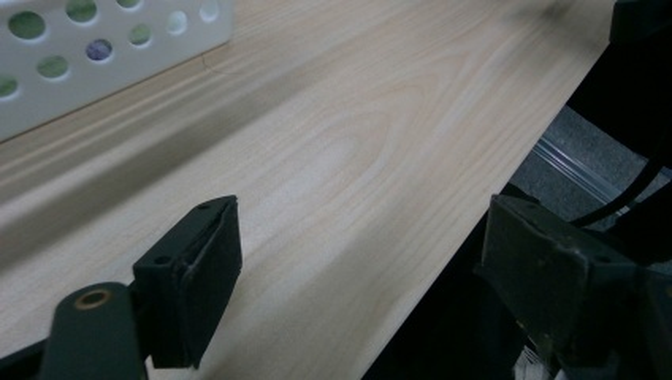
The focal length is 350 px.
Please tell me the depth of the spot at (x=229, y=72) as seen from the camera. Give it in cm. Answer in JSON.

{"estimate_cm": 15.5}

Range to the spot at (x=32, y=129), in cm? Answer in JSON.

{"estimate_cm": 12.0}

What's the z-distance of the spot at (x=30, y=160) from the camera, in cm? Answer in JSON.

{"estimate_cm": 11.5}

Along the viewing direction, how far away is the spot at (x=270, y=334), in cm? Answer in JSON.

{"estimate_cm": 10.7}

So how far away from us is the spot at (x=162, y=117) in this picture, in cm? Answer in JSON.

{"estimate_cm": 13.5}

Do you think the spot at (x=365, y=86) or the spot at (x=267, y=209) is closer to the camera? Answer in JSON.

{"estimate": "spot at (x=267, y=209)"}

